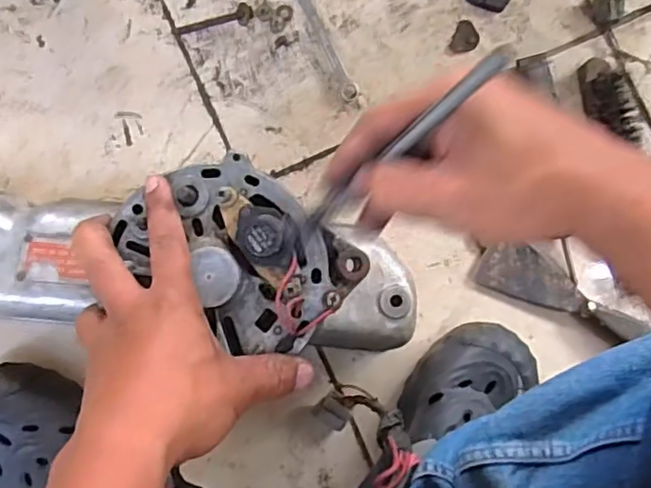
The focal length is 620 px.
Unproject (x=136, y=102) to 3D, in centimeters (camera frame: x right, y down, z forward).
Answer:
(-18.7, -14.0, 60.5)

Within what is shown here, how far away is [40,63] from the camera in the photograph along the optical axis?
59.4cm

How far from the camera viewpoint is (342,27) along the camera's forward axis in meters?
0.624

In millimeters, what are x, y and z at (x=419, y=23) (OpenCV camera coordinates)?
(96, -227, 635)

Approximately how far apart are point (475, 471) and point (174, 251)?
248 mm

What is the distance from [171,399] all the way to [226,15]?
440 millimetres

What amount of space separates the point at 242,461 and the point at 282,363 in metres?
0.280

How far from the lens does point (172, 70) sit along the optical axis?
0.608 metres

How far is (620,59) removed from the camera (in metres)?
0.647

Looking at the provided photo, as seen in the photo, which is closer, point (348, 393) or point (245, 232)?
point (245, 232)

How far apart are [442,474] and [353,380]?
17.1 centimetres

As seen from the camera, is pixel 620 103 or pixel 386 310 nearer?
pixel 386 310

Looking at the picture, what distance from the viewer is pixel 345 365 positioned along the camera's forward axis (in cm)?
61.6

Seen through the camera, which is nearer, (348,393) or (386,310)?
(386,310)

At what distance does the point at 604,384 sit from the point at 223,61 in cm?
43.9

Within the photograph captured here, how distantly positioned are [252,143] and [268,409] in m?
0.260

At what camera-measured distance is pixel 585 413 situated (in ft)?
1.349

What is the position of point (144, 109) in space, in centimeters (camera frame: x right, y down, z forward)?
(-18.0, -13.3, 60.5)

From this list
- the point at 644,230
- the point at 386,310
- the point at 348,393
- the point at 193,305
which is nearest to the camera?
the point at 644,230

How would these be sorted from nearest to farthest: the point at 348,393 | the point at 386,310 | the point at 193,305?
the point at 193,305, the point at 386,310, the point at 348,393

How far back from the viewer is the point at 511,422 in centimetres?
42.1

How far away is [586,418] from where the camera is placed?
410 mm

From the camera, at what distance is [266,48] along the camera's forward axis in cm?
61.5
